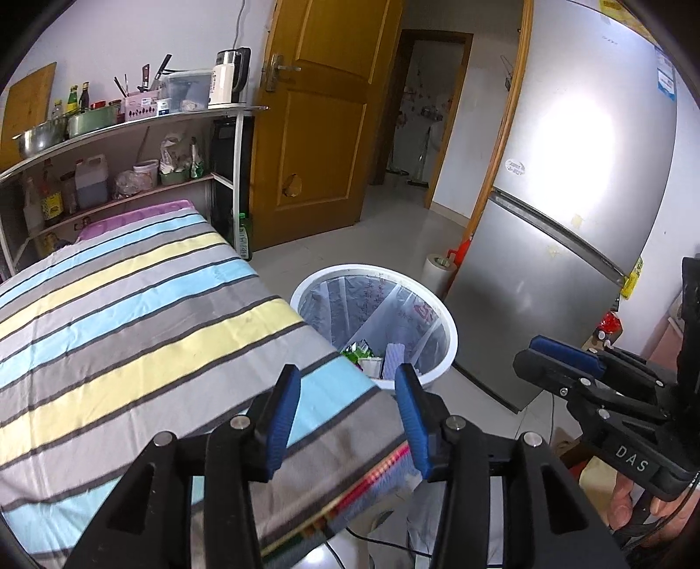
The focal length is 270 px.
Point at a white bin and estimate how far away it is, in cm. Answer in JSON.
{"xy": [348, 303], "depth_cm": 48.1}
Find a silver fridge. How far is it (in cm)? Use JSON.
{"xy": [569, 214], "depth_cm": 47.7}
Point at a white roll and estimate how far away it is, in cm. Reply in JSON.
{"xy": [438, 269], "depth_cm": 98.9}
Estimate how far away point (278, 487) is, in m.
0.14
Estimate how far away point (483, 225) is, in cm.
68.0
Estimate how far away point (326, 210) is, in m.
1.51
